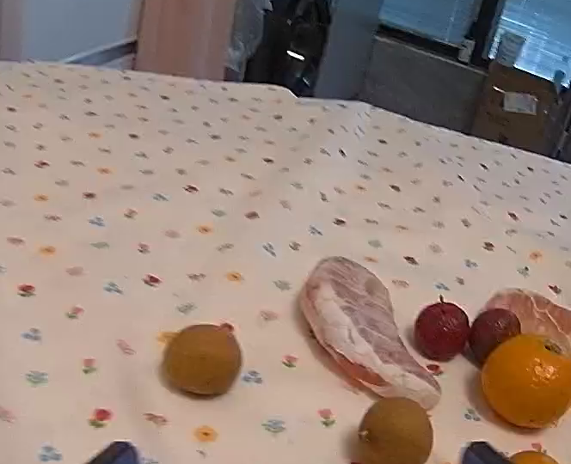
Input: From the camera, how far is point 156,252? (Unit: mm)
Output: 293 mm
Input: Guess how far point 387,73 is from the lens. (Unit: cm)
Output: 279.4 cm
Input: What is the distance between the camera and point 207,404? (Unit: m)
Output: 0.217 m
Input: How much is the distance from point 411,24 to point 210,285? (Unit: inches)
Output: 108.6 in
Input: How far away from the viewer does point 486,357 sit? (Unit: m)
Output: 0.245 m
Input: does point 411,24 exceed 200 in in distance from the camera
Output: no
